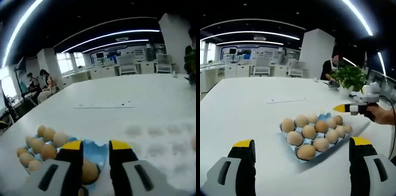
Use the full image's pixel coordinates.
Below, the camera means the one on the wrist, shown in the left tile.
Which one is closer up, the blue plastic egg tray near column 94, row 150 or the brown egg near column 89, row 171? The brown egg, by the look of it.
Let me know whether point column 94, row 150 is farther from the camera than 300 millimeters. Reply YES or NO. NO
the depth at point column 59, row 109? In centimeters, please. Roughly 43.7 centimeters from the viewpoint.
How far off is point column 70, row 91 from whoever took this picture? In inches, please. Somewhere near 28.5 inches.
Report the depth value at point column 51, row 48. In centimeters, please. Depth: 343.9 centimeters.
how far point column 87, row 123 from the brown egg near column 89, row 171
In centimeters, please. Approximately 19.5 centimeters.
